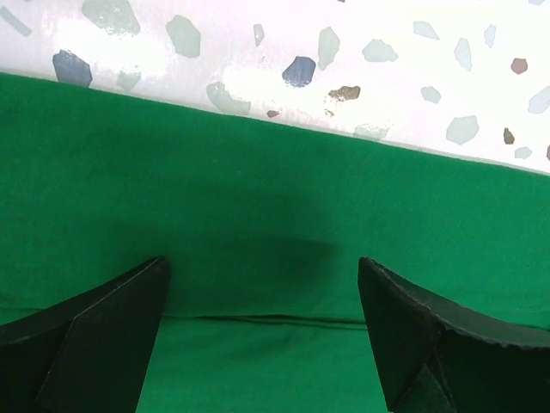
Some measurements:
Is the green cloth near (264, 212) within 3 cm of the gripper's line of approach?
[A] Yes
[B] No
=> [A] Yes
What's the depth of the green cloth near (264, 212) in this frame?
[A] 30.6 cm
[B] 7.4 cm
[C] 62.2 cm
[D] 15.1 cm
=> [D] 15.1 cm
